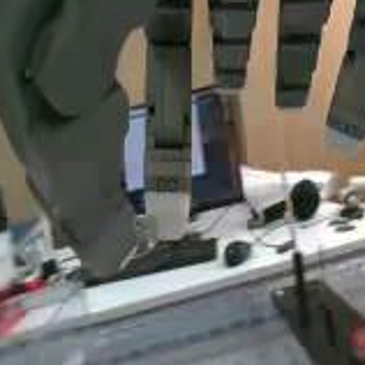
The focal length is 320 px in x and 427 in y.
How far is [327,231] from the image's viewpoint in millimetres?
852

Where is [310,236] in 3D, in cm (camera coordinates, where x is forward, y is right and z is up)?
(84.6, 35.6, -11.4)

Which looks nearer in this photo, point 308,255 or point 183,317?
point 183,317

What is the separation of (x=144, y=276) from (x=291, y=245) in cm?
40.7

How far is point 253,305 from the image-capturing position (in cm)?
40.0

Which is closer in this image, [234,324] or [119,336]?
[234,324]

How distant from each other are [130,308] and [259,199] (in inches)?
23.75

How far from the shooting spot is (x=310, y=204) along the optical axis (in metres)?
1.013

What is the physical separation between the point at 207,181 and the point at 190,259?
0.264 metres

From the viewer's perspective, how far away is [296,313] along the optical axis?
0.339 m

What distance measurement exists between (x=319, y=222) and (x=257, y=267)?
0.331 meters

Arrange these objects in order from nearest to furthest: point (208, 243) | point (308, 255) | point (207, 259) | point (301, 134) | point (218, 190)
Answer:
point (308, 255) → point (207, 259) → point (208, 243) → point (218, 190) → point (301, 134)

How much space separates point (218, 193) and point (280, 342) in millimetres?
773

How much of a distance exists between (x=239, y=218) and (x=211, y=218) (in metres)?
0.140

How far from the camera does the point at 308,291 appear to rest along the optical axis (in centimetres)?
37.6

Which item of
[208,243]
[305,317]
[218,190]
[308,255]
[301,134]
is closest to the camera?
[305,317]

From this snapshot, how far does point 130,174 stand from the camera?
3.686ft

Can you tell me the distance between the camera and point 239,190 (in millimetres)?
1067

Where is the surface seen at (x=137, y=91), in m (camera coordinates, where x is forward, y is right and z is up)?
(2.827, -0.385, 0.596)

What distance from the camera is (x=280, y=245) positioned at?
81.4 cm

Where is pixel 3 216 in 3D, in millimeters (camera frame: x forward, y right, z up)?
(1314, -703, -101)

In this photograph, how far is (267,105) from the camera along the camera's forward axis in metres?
2.608
